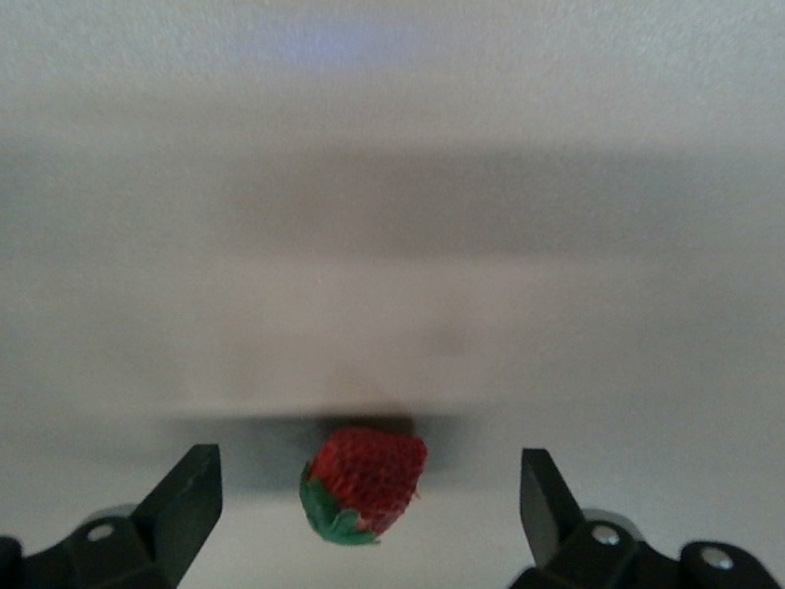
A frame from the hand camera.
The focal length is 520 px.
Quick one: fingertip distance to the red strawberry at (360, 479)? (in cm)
Approximately 1.5 cm.

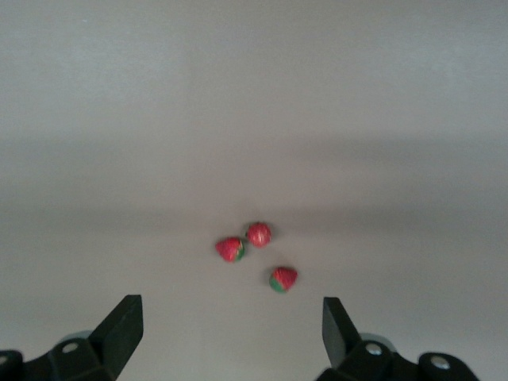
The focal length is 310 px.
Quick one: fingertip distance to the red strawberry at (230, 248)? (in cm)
Approximately 23.3 cm.

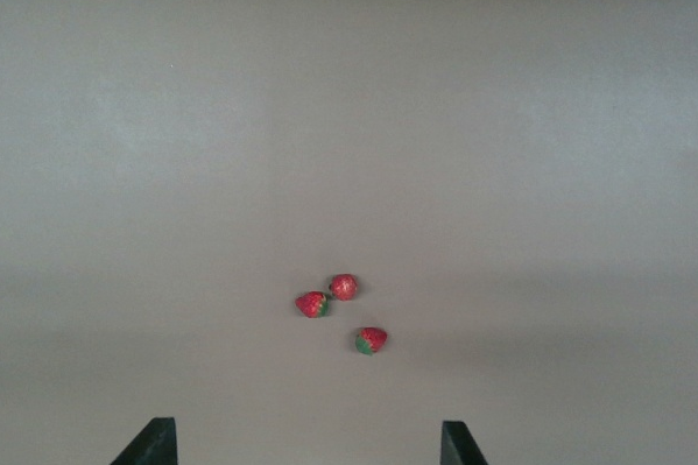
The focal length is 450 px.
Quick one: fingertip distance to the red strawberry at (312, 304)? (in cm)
Approximately 36.2 cm.

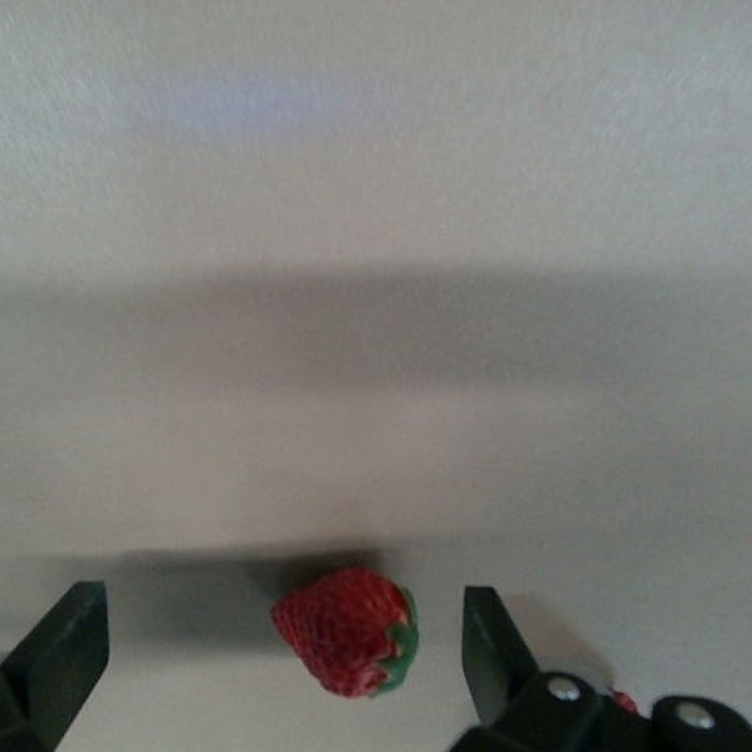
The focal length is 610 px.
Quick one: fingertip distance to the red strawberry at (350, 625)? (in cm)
Approximately 1.9 cm.

